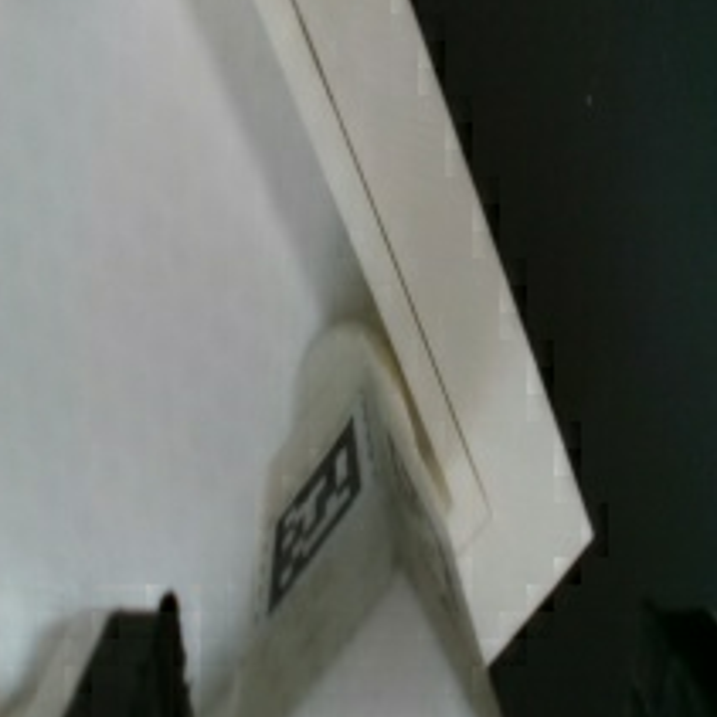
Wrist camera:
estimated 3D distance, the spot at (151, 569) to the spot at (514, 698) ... 120 millimeters
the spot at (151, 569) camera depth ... 163 millimeters
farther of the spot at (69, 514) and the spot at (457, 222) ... the spot at (69, 514)
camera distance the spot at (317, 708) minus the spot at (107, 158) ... -75 millimeters
